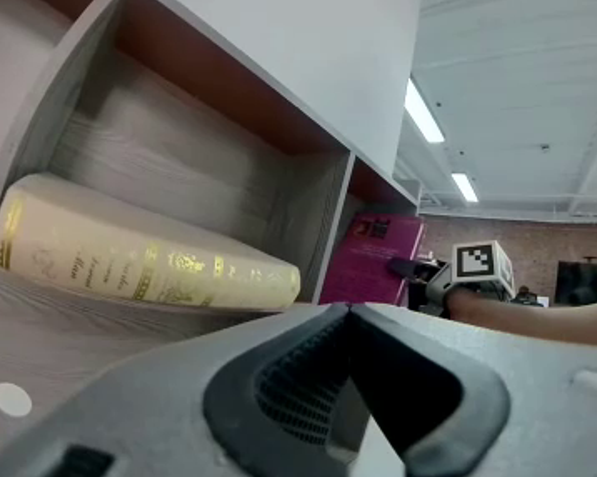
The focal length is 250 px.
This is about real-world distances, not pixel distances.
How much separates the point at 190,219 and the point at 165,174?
2.58 inches

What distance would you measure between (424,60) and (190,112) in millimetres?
2235

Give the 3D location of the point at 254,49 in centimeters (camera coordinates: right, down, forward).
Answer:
(-8.2, -29.0, 32.8)

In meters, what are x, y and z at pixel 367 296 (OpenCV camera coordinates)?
(0.121, 0.106, 0.444)

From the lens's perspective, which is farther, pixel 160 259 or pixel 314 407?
pixel 160 259

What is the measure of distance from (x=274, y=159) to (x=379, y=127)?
355 mm

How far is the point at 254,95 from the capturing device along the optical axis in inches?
10.04

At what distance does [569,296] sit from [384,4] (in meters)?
5.063

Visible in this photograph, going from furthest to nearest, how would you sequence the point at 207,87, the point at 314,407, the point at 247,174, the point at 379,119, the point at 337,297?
the point at 379,119 > the point at 337,297 > the point at 247,174 > the point at 207,87 > the point at 314,407

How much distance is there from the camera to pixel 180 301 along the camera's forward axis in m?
0.175

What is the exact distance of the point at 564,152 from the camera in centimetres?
193.3

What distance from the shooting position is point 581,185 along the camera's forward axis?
2249 mm

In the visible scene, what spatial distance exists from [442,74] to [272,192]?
7.521 ft

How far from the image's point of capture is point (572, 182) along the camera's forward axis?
2.431m

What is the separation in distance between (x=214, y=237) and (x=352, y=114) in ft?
1.365

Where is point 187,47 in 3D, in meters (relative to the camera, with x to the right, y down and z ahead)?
(-0.116, -0.175, 0.194)

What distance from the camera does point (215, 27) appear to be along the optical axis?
28.2 centimetres

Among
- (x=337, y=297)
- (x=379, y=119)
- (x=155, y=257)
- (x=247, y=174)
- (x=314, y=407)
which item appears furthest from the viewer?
(x=379, y=119)

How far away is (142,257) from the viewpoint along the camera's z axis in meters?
0.149

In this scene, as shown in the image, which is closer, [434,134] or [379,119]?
[379,119]

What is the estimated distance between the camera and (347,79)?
18.83 inches

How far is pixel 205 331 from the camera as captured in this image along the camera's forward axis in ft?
1.206

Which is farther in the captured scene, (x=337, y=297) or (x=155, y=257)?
(x=337, y=297)
